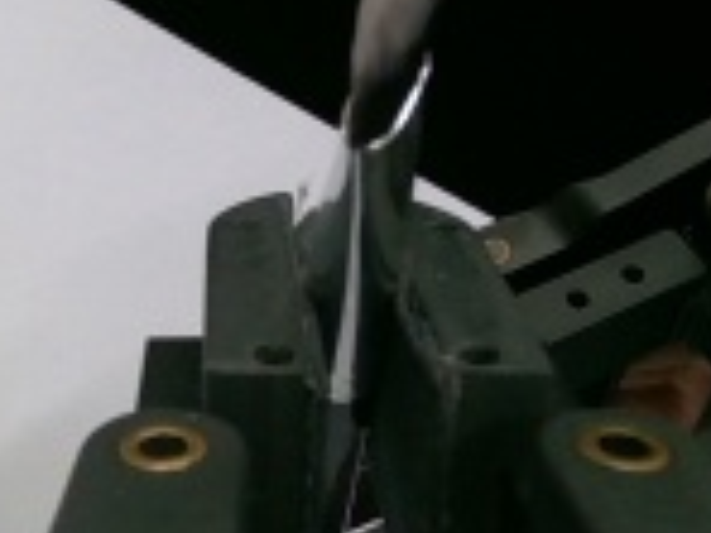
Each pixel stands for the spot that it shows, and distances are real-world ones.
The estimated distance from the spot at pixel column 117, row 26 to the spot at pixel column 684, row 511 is 491 millimeters.
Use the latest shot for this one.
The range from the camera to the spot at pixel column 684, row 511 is 68 millimeters.
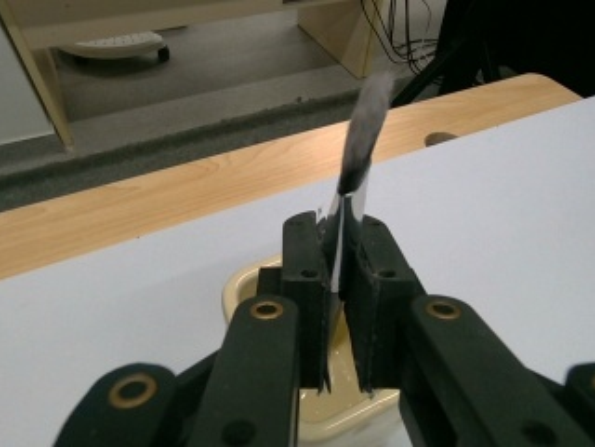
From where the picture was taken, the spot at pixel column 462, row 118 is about 502 millimeters away.
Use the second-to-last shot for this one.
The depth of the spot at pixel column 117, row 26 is 517 millimeters.
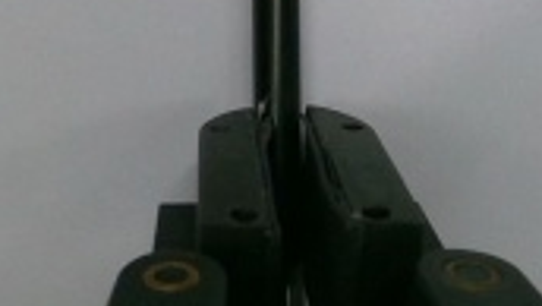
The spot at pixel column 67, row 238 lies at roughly 110 millimeters from the camera.
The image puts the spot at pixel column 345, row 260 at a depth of 75 millimeters.
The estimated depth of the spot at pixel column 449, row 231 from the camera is 113 millimeters.
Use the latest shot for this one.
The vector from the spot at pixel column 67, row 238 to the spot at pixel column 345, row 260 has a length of 54 millimeters.
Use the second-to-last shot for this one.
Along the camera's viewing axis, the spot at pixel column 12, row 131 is 1186 millimeters out.
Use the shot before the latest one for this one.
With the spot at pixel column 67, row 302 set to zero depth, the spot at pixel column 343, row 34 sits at 1431 millimeters.
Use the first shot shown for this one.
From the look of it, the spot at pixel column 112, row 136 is 433 millimeters from the camera.
